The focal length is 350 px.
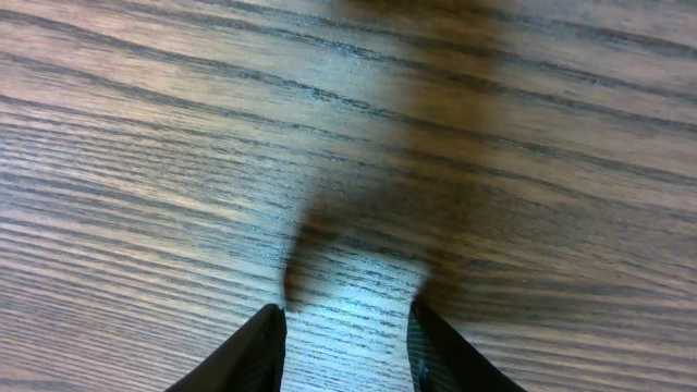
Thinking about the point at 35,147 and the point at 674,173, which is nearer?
the point at 674,173

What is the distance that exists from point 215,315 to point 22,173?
66 millimetres

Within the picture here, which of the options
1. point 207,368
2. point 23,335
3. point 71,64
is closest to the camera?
point 207,368

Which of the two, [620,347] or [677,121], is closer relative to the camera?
[677,121]

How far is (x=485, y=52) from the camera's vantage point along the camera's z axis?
6.6 centimetres

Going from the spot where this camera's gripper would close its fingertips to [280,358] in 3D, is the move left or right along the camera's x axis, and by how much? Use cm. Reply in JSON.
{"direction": "left", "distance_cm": 1.7}

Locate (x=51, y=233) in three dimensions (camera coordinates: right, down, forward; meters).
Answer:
(-0.087, 0.012, 0.104)

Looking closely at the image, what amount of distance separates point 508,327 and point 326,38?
84 mm

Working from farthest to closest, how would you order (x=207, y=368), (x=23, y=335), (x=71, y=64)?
(x=23, y=335) > (x=71, y=64) > (x=207, y=368)

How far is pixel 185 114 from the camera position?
0.08 meters

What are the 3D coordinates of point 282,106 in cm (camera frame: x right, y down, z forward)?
(-1.4, -1.9, 7.7)

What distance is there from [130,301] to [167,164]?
0.173 ft

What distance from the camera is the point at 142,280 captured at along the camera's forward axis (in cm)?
10.6

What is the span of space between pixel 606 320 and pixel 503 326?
0.079ft

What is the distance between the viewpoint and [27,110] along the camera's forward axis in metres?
0.09

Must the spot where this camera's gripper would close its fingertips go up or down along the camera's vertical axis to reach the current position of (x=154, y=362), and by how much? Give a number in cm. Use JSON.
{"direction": "down", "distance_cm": 2.3}

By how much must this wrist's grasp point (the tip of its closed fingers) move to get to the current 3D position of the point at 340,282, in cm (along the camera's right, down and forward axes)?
(-0.1, -1.1, 0.0)

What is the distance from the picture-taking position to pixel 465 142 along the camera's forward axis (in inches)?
2.91

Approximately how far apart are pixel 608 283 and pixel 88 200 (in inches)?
5.30

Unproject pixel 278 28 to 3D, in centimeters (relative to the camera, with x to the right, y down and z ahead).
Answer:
(-1.3, -3.3, 7.0)

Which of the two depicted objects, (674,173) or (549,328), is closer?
(674,173)

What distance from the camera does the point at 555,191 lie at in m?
0.07

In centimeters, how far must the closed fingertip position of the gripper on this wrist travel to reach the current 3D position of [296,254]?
2.3

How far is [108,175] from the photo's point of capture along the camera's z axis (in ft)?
0.30

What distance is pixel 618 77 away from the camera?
65mm

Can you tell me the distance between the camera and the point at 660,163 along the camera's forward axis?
7.0 cm

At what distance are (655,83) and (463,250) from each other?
0.160 ft
